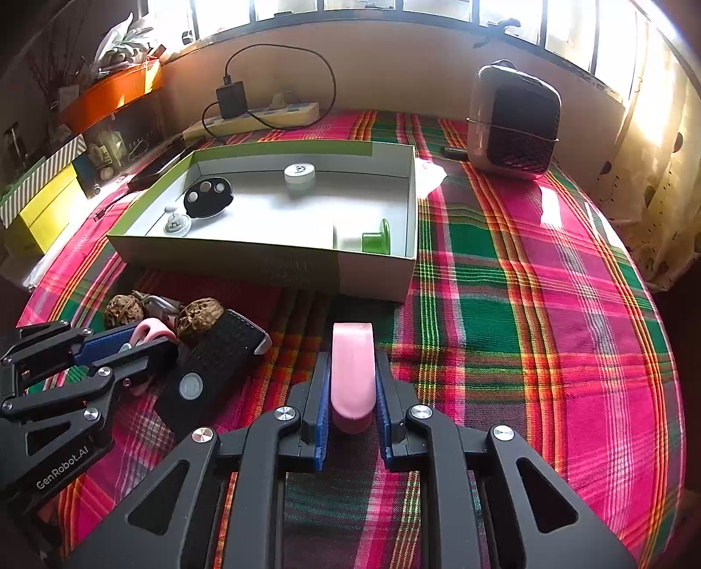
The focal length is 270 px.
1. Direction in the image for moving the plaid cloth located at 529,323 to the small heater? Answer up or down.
Up
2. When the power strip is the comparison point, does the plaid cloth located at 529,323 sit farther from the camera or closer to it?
Closer
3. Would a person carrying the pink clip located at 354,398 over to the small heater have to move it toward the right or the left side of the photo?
Right
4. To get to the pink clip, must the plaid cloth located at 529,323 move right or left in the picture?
Left
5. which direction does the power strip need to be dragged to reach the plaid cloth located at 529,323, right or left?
Right
